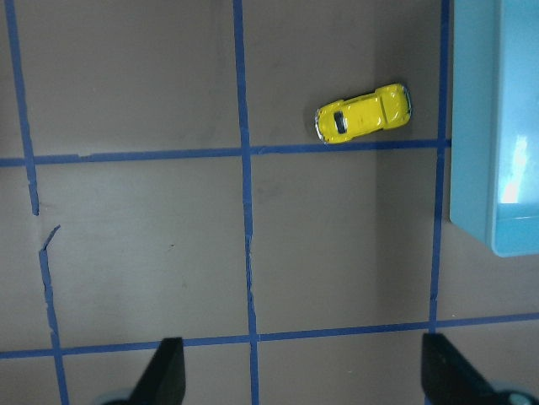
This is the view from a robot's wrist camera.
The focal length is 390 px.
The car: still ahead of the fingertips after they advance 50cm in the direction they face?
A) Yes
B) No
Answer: B) No
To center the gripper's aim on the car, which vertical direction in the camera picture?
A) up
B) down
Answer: A) up
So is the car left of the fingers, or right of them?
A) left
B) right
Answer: B) right
